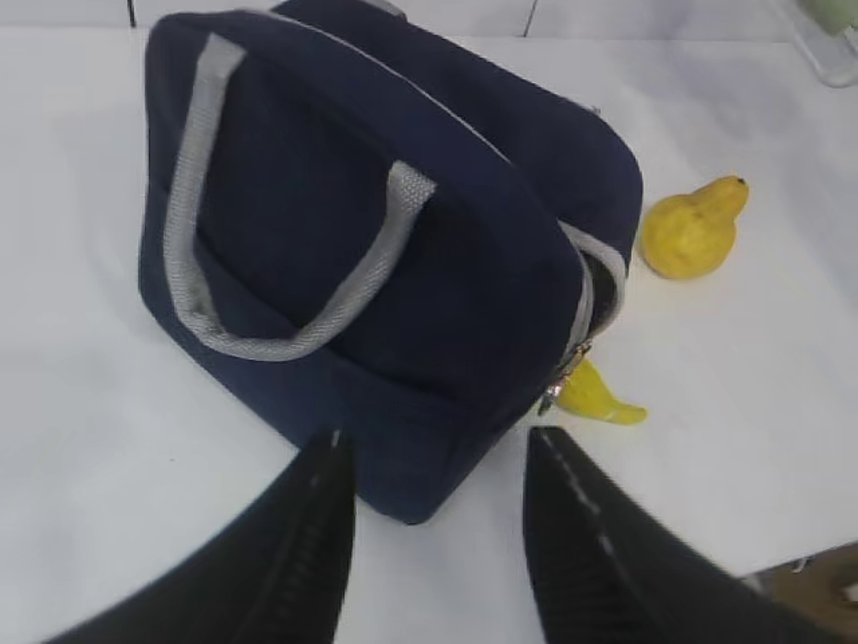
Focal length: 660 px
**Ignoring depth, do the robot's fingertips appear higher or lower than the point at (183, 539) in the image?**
The robot's fingertips are higher in the image.

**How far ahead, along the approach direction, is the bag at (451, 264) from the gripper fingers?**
About 10.4 cm along the axis.

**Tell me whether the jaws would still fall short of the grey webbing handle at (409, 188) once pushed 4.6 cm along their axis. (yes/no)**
Yes

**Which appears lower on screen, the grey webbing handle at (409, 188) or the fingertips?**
In the 2D image, the fingertips appear lower than the grey webbing handle at (409, 188).

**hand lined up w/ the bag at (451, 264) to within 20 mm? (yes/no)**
Yes

